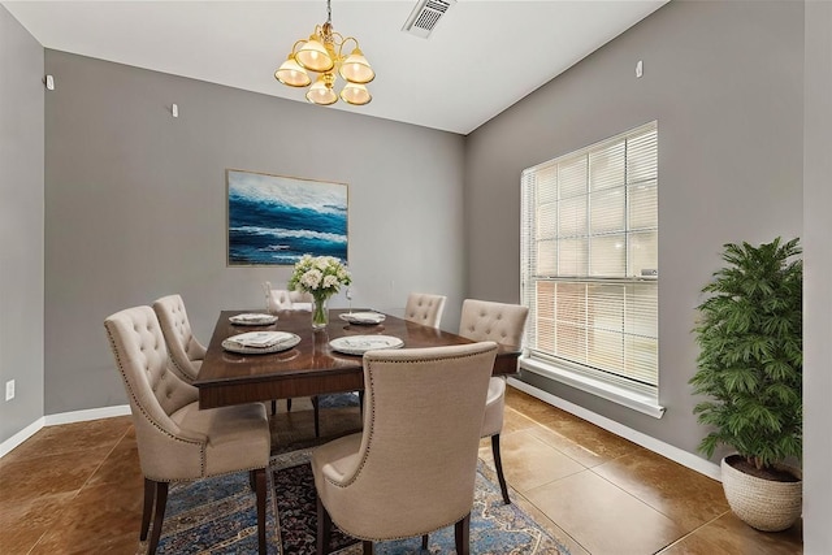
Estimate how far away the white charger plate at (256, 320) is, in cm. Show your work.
Endpoints: (228, 319), (278, 319)
True span ≈ 31.3 cm
Span in the image = 278 − 228 = 50 px
Focal length ≈ 360 px
Depth = focal length × true span ÷ span in the image = 360 × 31.3 ÷ 50 = 225.4 cm
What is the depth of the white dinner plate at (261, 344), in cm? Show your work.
Endpoints: (222, 341), (300, 341)
True span ≈ 35.5 cm
Span in the image = 300 − 222 = 78 px
Depth = focal length × true span ÷ span in the image = 360 × 35.5 ÷ 78 = 163.8 cm
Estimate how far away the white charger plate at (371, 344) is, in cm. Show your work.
Endpoints: (329, 347), (403, 343)
True span ≈ 33.9 cm
Span in the image = √((403 − 329)² + (347 − 343)²) = 74 px
Depth = focal length × true span ÷ span in the image = 360 × 33.9 ÷ 74 = 164.9 cm
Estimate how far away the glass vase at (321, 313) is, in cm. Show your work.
Endpoints: (320, 298), (320, 329)
True span ≈ 18.4 cm
Span in the image = 329 − 298 = 31 px
Depth = focal length × true span ÷ span in the image = 360 × 18.4 ÷ 31 = 213.7 cm
